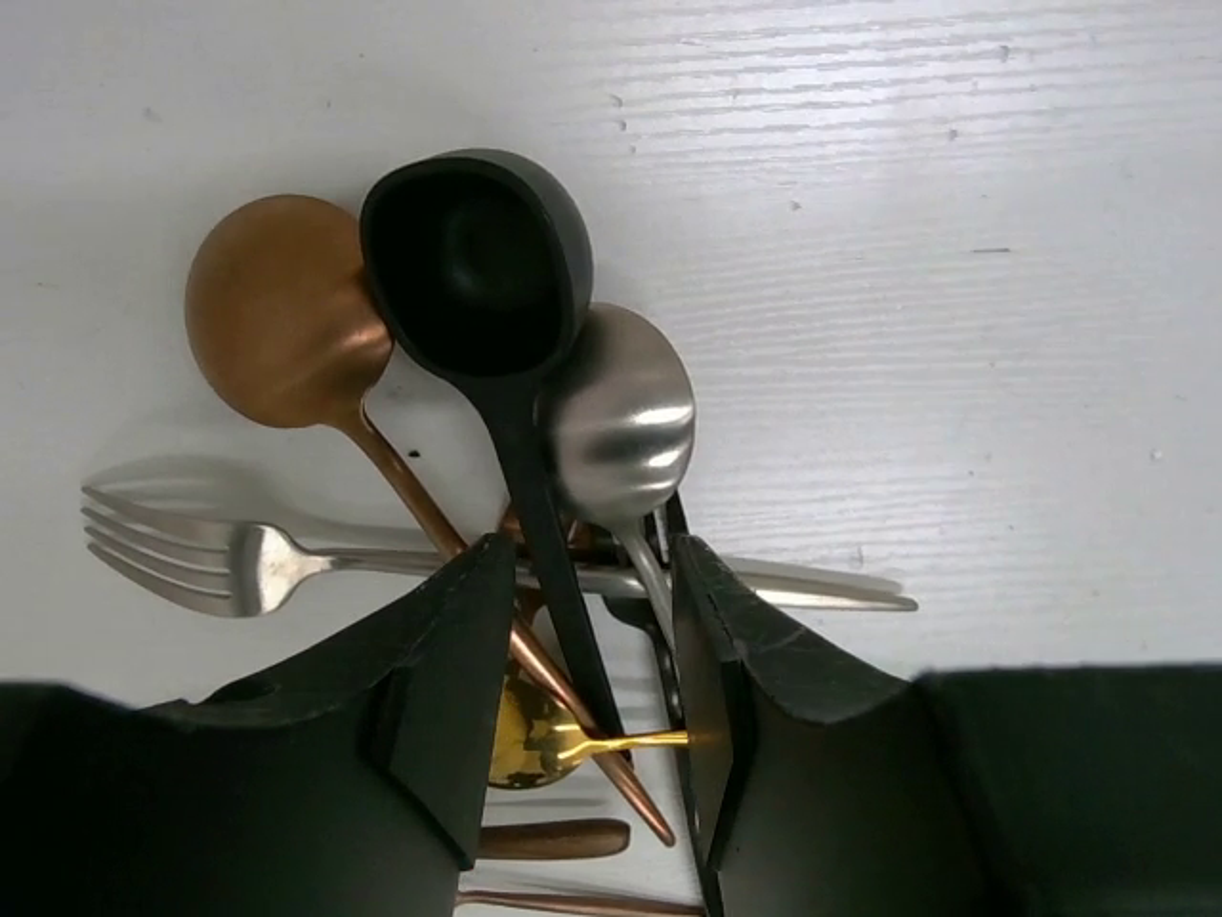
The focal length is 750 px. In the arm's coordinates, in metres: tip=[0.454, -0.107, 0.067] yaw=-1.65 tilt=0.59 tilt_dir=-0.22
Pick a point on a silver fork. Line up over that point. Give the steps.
Silver fork: pixel (218, 568)
Where the gripper would land: (582, 515)
Gap right in the image ≈ -0.095 m
Gap up in the image ≈ -0.022 m
Image right, in the arm's axes = (cos(yaw), sin(yaw)) = (cos(-1.65), sin(-1.65)) = (-0.079, -0.997)
Image up, in the arm's axes = (-sin(yaw), cos(yaw)) = (0.997, -0.079)
Move = gap right × image right + gap up × image up = -0.095 × (-0.079, -0.997) + (-0.022) × (0.997, -0.079) = (-0.014, 0.096) m
Target = tip + move = (0.454, -0.107) + (-0.014, 0.096) = (0.440, -0.011) m
Distance to move = √((-0.014)² + 0.096²) = 0.097 m
Lined up before moving (within 0.02 m)? 0.097 ≥ 0.02, so no
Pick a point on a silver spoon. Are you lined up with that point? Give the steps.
Silver spoon: pixel (617, 409)
Where the gripper would land: (582, 515)
Gap right in the image ≈ 0.007 m
Gap up in the image ≈ 0.025 m
Image right, in the arm's axes = (cos(yaw), sin(yaw)) = (cos(-1.65), sin(-1.65)) = (-0.079, -0.997)
Image up, in the arm's axes = (-sin(yaw), cos(yaw)) = (0.997, -0.079)
Move = gap right × image right + gap up × image up = 0.007 × (-0.079, -0.997) + 0.025 × (0.997, -0.079) = (0.024, -0.009) m
Target = tip + move = (0.454, -0.107) + (0.024, -0.009) = (0.478, -0.116) m
Distance to move = √(0.024² + (-0.009)²) = 0.026 m
Lined up (within 0.02 m)? 0.026 ≥ 0.02, so no
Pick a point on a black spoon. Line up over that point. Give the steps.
Black spoon: pixel (472, 237)
Where the gripper would land: (582, 515)
Gap right in the image ≈ -0.022 m
Gap up in the image ≈ 0.060 m
Image right, in the arm's axes = (cos(yaw), sin(yaw)) = (cos(-1.65), sin(-1.65)) = (-0.079, -0.997)
Image up, in the arm's axes = (-sin(yaw), cos(yaw)) = (0.997, -0.079)
Move = gap right × image right + gap up × image up = -0.022 × (-0.079, -0.997) + 0.060 × (0.997, -0.079) = (0.062, 0.017) m
Target = tip + move = (0.454, -0.107) + (0.062, 0.017) = (0.516, -0.090) m
Distance to move = √(0.062² + 0.017²) = 0.064 m
Lined up before moving (within 0.02 m)? 0.064 ≥ 0.02, so no
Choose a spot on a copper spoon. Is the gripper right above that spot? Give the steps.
Copper spoon: pixel (291, 342)
Where the gripper would land: (582, 515)
Gap right in the image ≈ -0.061 m
Gap up in the image ≈ 0.039 m
Image right, in the arm's axes = (cos(yaw), sin(yaw)) = (cos(-1.65), sin(-1.65)) = (-0.079, -0.997)
Image up, in the arm's axes = (-sin(yaw), cos(yaw)) = (0.997, -0.079)
Move = gap right × image right + gap up × image up = -0.061 × (-0.079, -0.997) + 0.039 × (0.997, -0.079) = (0.044, 0.058) m
Target = tip + move = (0.454, -0.107) + (0.044, 0.058) = (0.498, -0.049) m
Distance to move = √(0.044² + 0.058²) = 0.073 m
Lined up (within 0.02 m)? 0.073 ≥ 0.02, so no
